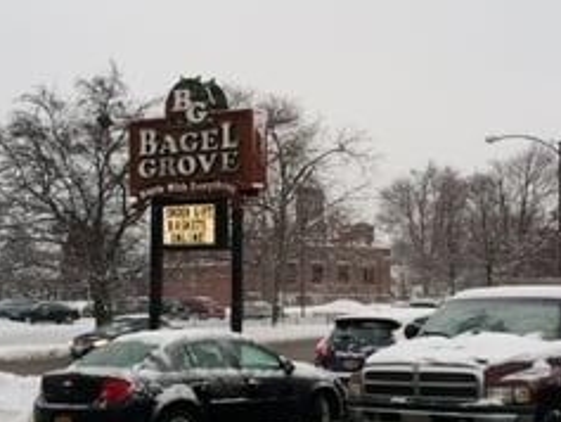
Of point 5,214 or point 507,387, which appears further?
point 5,214

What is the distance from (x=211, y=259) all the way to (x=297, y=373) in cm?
6183

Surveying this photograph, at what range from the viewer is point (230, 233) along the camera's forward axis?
20585 mm

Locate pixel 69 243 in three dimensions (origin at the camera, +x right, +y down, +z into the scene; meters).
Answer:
(-8.45, 1.29, 48.34)

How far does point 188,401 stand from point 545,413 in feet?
14.9

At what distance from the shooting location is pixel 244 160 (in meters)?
20.2

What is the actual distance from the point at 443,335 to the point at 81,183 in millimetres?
36641

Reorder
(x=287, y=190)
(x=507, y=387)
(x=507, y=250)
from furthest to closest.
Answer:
(x=507, y=250), (x=287, y=190), (x=507, y=387)

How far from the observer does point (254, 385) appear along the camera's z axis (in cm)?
1520

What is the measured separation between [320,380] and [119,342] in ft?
9.78

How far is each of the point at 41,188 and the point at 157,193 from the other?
1111 inches

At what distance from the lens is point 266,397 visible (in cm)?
1530

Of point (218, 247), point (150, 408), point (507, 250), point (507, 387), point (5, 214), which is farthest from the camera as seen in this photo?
point (507, 250)

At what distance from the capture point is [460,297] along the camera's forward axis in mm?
13695

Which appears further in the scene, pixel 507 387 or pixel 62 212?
pixel 62 212

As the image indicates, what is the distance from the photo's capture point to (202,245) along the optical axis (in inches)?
816

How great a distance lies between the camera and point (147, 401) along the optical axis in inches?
546

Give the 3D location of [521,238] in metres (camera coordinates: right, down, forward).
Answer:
(15.85, 1.80, 78.98)

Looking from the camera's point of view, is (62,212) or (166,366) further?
(62,212)

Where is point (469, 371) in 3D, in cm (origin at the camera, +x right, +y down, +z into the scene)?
(180, 152, 1140)

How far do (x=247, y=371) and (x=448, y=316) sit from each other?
10.4ft

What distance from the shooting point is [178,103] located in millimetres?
20997

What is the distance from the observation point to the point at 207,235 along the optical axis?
67.7 feet
